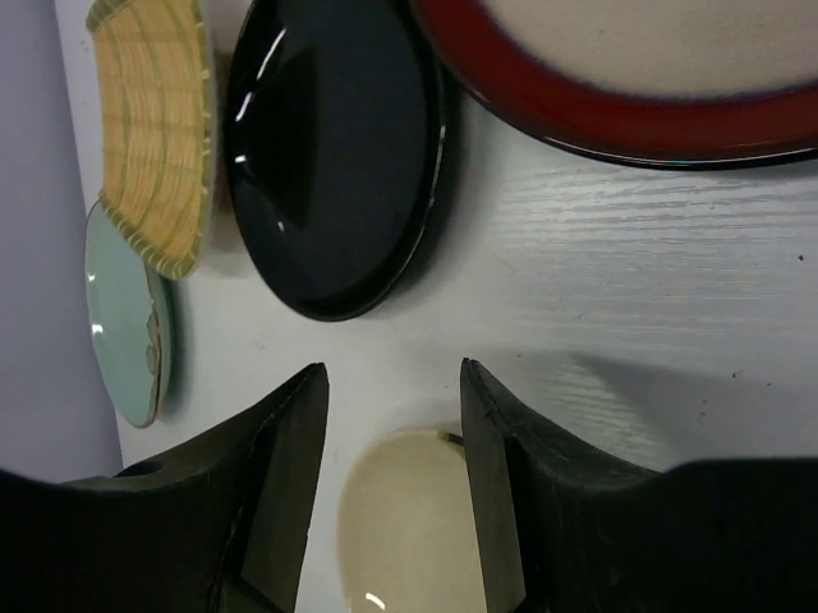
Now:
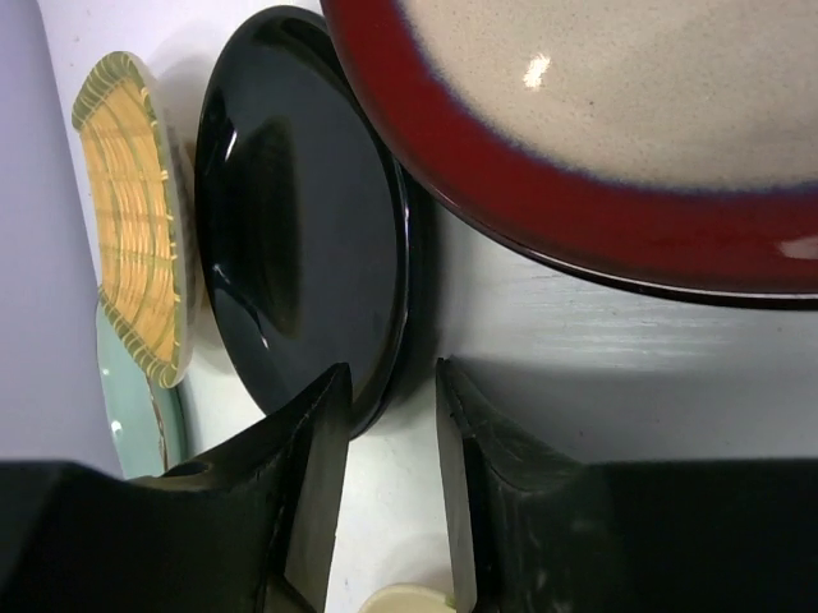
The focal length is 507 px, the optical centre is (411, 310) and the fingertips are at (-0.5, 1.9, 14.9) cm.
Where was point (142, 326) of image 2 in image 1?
[149, 228]
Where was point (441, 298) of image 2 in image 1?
[458, 196]
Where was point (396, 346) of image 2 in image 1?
[415, 241]
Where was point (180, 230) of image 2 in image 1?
[215, 129]
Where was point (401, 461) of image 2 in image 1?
[404, 338]
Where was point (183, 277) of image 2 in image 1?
[213, 172]
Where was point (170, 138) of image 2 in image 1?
[213, 41]
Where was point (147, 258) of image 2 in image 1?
[157, 165]
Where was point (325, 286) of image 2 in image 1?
[350, 186]
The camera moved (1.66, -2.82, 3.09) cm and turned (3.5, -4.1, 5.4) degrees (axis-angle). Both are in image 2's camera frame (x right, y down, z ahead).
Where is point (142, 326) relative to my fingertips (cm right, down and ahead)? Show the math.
Match in image 1: (149, 228)
Lens distortion: small
With the camera's turn undone = (149, 228) rotated by (-3.5, 4.1, -5.4) degrees = (190, 284)
Parallax in x = 190 - 142 = 48 px
Pixels from centre = 190 - 411 = -221 px
Depth = (focal length * move right - pixels from centre * move ahead) / parallax = (507 * 1.66 - (-221) * 3.09) / 48 = (841.62 - (-682.89)) / 48 = 1524.51 / 48 = 31.8 cm
Right of the camera ≈ -17.1 cm
Down from the camera ≈ 1.0 cm
From the fingertips = (right, down, depth) - fingertips = (-17.1, 1.0, 31.8) - (-0.5, 1.9, 14.9) = (-16.6, -0.9, 16.9) cm
Between the fingers? no
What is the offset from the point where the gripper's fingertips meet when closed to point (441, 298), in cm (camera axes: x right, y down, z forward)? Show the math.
Match in image 1: (458, 196)
Lens distortion: small
With the camera's turn undone = (458, 196) rotated by (-3.5, 4.1, -5.4) degrees = (485, 222)
Parallax in y = 222 - 298 = -76 px
Pixels from centre = 222 - 310 = -88 px
Depth = (focal length * move down - pixels from centre * move ahead) / parallax = (507 * (-2.82) - (-88) * 3.09) / (-76) = (-1429.74 - (-271.92)) / (-76) = -1157.82 / (-76) = 15.2 cm
Right of the camera = (x - centre x) * depth / focal length = (441 - 411) * 15.2 / 507 = 0.9 cm
Down from the camera = (y - centre y) * depth / focal length = (298 - 310) * 15.2 / 507 = -0.4 cm
From the fingertips = (right, down, depth) - fingertips = (0.9, -0.4, 15.2) - (-0.5, 1.9, 14.9) = (1.4, -2.3, 0.3) cm
Between the fingers? no
